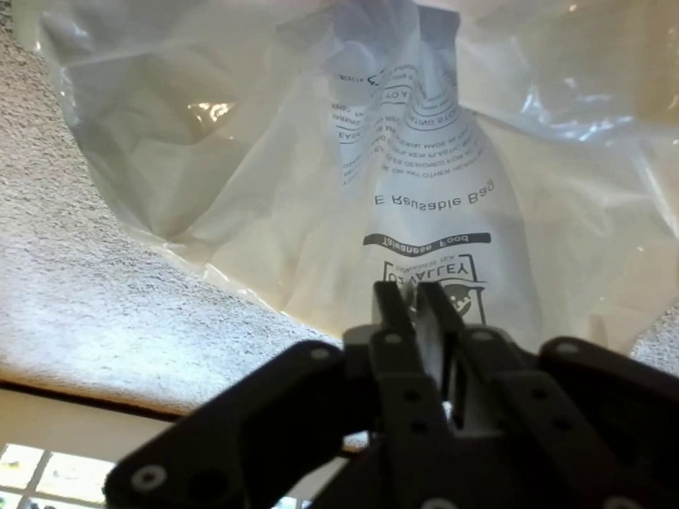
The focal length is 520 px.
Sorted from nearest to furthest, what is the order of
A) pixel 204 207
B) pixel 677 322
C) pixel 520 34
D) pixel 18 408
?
pixel 520 34 → pixel 204 207 → pixel 677 322 → pixel 18 408

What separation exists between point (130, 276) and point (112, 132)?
150.9 centimetres

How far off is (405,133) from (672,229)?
19.8 cm

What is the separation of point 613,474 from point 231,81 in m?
0.201

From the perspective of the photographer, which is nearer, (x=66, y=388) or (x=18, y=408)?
(x=66, y=388)

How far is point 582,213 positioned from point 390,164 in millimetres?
138

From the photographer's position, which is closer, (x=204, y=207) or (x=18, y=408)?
(x=204, y=207)

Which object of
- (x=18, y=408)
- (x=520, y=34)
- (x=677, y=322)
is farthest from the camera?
(x=18, y=408)

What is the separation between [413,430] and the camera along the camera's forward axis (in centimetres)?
8.9

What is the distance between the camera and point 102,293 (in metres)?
1.669

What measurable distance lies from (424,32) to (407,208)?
149 mm

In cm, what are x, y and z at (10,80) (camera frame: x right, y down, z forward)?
(-72.7, -38.5, 111.6)

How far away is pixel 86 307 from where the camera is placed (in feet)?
5.725

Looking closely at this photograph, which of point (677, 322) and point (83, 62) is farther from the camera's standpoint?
point (677, 322)

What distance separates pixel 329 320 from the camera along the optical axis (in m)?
0.278

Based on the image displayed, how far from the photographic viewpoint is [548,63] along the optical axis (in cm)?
14.6

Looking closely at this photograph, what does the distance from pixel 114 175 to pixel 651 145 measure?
0.186 metres

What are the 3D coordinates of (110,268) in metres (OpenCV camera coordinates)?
(-0.706, 0.045, 1.570)

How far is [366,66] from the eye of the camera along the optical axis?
40.3 centimetres

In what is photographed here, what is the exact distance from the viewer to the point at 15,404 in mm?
2418

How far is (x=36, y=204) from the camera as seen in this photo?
1403 millimetres

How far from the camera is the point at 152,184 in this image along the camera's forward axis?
21.2 centimetres

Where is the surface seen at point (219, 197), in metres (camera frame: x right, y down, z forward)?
(-0.056, -0.027, 0.240)
